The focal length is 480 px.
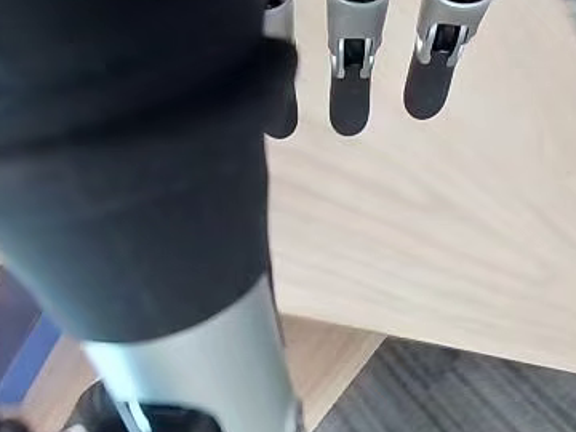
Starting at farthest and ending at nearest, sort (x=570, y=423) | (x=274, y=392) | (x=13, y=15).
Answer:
(x=570, y=423)
(x=274, y=392)
(x=13, y=15)

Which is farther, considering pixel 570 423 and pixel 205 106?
pixel 570 423

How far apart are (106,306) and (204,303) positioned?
0.016 meters

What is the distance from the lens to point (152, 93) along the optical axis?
0.054 m

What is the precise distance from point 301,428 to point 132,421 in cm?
4.5

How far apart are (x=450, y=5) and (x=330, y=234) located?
0.124 m

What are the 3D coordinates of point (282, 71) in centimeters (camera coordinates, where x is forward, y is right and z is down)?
(6.8, -0.1, -2.0)

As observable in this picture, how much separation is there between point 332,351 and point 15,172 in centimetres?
84.5

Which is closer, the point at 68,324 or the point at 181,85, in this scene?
the point at 181,85

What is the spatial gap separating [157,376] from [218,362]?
0.037 feet

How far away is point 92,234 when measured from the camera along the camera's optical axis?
0.063m

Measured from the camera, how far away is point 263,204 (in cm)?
8.1

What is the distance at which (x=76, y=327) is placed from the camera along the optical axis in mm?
81

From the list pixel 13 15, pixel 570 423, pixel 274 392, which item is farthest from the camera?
pixel 570 423

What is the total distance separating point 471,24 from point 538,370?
2.203 ft

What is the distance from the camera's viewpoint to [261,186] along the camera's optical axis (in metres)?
0.078

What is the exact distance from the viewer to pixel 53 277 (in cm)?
6.9

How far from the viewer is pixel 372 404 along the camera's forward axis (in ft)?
2.729

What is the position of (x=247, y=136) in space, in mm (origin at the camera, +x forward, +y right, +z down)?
(64, -5, -10)

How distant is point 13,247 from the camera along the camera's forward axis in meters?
0.064

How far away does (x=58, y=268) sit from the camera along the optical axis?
67 mm

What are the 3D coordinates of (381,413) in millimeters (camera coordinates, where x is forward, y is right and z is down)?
(814, 158, 337)
